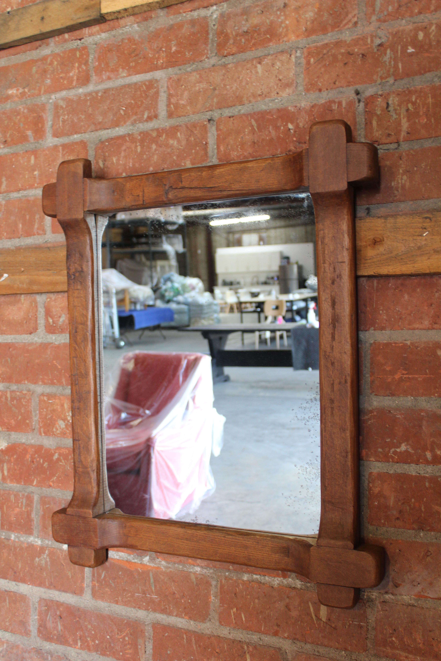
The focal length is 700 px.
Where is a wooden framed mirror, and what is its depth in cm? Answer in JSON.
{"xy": [337, 361], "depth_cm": 72.3}
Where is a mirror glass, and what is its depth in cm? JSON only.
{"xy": [213, 364], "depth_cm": 84.5}
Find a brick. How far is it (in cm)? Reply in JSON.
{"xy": [290, 615], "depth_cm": 77.1}
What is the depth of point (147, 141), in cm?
81.0
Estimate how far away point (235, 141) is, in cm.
77.1
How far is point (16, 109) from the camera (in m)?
0.887
